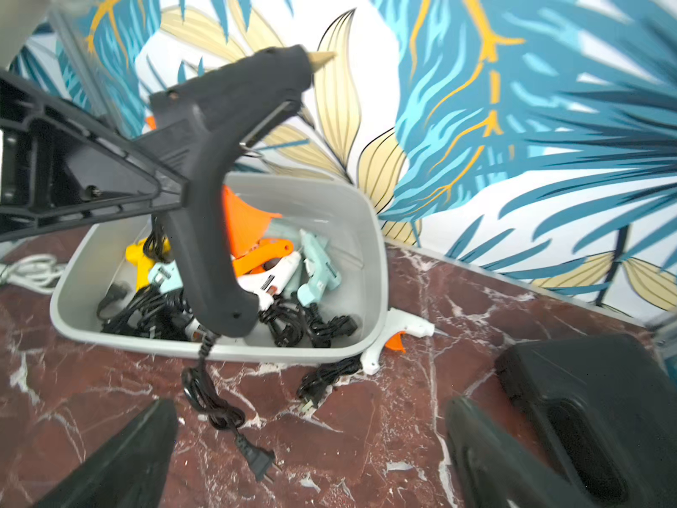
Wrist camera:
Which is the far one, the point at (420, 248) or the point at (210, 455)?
the point at (420, 248)
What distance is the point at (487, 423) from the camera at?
about 3.3 in
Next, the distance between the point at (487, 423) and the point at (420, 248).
about 22.0 in
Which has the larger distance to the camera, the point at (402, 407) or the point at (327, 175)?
the point at (327, 175)
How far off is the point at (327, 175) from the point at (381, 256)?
about 8.5 in
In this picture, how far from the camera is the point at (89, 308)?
about 15.4 in
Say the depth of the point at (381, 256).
about 17.9 in
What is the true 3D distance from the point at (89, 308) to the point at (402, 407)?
about 18.8 in
